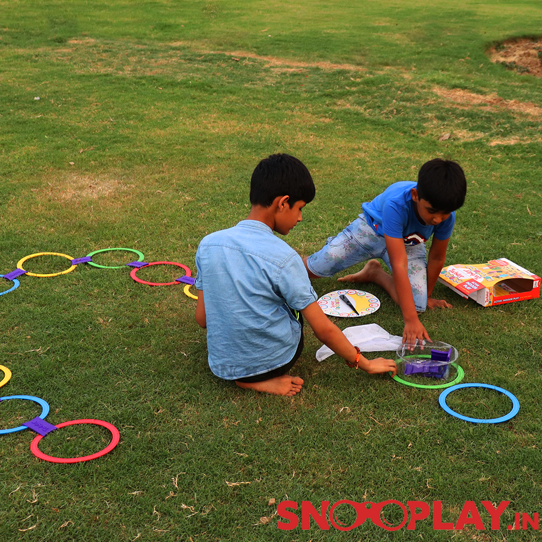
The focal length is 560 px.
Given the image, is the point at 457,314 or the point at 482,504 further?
the point at 457,314

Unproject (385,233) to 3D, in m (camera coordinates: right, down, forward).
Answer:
(0.83, -0.27, 4.09)

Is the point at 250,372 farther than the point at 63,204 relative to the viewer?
No

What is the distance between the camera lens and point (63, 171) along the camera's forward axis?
24.8ft

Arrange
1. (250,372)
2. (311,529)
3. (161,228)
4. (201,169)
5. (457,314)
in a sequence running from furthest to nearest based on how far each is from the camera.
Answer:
(201,169) → (161,228) → (457,314) → (250,372) → (311,529)

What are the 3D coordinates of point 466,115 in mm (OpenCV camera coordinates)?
(3512, -2802, 10075)

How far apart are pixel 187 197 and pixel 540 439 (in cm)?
471

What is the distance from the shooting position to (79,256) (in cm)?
521

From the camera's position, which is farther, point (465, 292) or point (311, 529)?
point (465, 292)

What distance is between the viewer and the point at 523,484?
270cm

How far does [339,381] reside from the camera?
349 centimetres

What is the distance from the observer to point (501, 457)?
287cm

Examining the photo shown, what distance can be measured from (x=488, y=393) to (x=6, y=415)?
2.84m

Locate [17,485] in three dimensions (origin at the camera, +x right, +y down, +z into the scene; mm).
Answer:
(-1217, 1028, 2688)

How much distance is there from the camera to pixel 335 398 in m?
3.34

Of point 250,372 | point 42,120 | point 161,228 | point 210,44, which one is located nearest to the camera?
point 250,372

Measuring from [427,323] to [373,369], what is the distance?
1.07 meters

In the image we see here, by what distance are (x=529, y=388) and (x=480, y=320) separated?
0.87 m

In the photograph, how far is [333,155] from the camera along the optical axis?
8305 millimetres

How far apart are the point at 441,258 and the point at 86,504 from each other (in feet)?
10.1

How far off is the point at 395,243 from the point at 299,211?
3.48 ft

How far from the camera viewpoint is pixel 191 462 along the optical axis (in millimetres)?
2838

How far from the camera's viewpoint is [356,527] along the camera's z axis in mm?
2483
